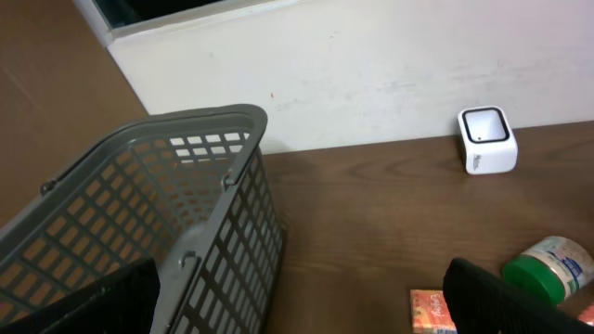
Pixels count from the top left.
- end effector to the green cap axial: 0.215 m.
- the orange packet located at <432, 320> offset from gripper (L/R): 0.181 m right.
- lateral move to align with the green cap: 0.297 m right.
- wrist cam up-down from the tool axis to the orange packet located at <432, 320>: 0.295 m down.
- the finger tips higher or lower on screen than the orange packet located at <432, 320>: Higher.
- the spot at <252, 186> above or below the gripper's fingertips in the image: Above.
